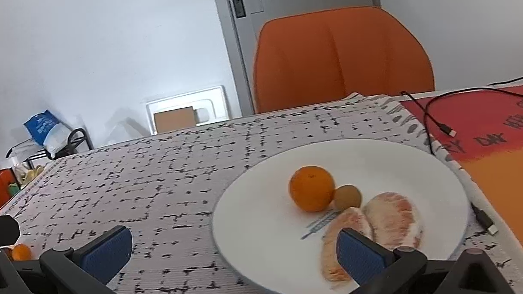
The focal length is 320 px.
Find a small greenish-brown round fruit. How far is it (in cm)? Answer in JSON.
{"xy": [347, 196], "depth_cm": 25.9}
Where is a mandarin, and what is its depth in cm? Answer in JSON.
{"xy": [311, 189], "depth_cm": 27.1}
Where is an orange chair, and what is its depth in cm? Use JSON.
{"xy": [342, 56], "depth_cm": 78.4}
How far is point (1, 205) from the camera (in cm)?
203.2
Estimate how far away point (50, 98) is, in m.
1.86
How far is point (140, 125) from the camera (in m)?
1.91
